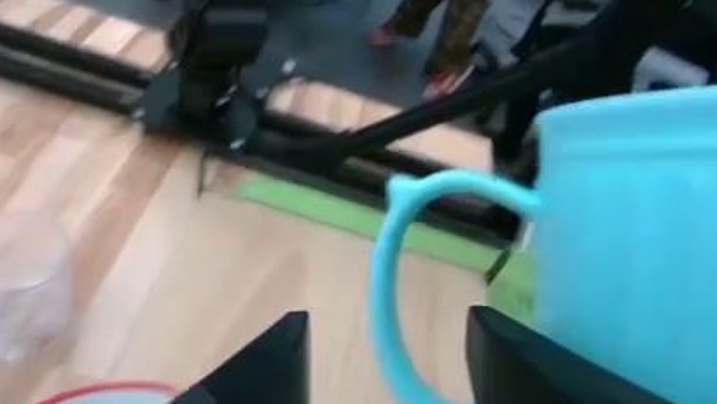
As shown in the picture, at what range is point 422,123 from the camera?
0.583 m

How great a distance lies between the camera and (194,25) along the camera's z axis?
0.534 meters

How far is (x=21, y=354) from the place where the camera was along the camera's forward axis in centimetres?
39.6

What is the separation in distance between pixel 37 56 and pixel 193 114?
20.4 centimetres

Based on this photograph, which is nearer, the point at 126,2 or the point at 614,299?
the point at 614,299

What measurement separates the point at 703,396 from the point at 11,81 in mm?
688

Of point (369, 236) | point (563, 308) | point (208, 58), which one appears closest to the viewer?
point (563, 308)

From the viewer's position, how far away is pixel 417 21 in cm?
251.0

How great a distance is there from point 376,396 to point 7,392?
267 mm

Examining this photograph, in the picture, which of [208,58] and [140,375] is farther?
[208,58]

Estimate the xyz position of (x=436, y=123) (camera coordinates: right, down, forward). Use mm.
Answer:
(78, -78, 581)

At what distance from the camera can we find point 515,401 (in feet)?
0.270

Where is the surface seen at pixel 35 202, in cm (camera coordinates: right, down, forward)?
(-29.1, 0.0, 49.6)

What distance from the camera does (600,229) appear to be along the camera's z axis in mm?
93

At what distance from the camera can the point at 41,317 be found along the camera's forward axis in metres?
0.418

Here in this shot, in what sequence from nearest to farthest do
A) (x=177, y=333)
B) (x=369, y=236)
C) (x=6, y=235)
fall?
(x=177, y=333) → (x=369, y=236) → (x=6, y=235)

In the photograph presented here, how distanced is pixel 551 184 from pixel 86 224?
48.2cm

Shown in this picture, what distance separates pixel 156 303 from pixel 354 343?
0.109 metres

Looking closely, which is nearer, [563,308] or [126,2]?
[563,308]

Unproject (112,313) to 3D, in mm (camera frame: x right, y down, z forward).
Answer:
(-197, 90, 441)

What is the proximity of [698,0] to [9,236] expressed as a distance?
0.498m

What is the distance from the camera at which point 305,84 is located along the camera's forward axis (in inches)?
30.19

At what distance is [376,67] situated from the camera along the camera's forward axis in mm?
2424
